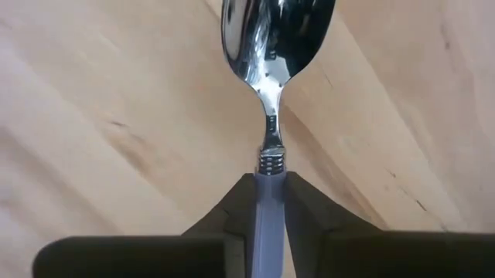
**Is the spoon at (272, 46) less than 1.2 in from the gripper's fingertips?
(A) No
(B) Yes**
A

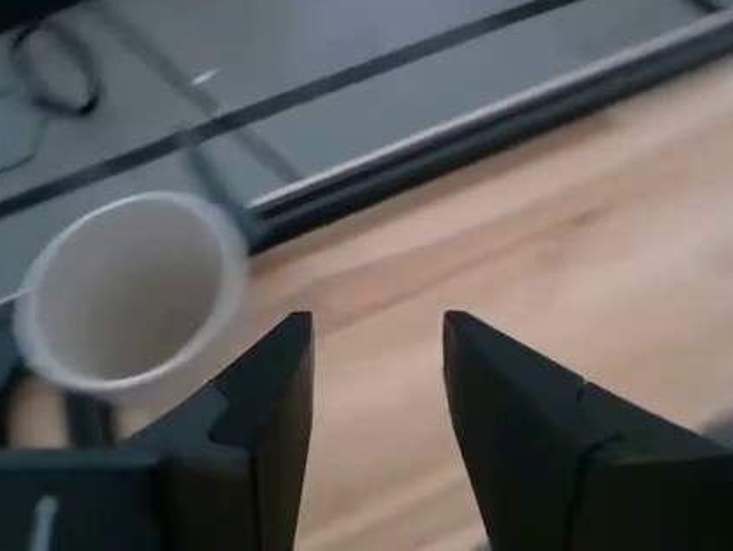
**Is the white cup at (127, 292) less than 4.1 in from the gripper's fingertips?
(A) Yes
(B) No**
B

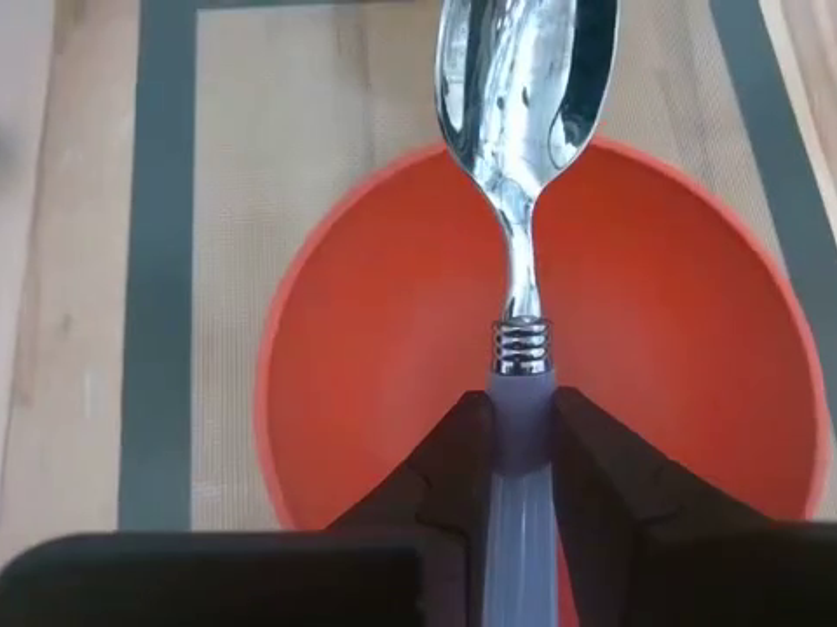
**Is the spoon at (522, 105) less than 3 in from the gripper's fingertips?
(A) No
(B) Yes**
B

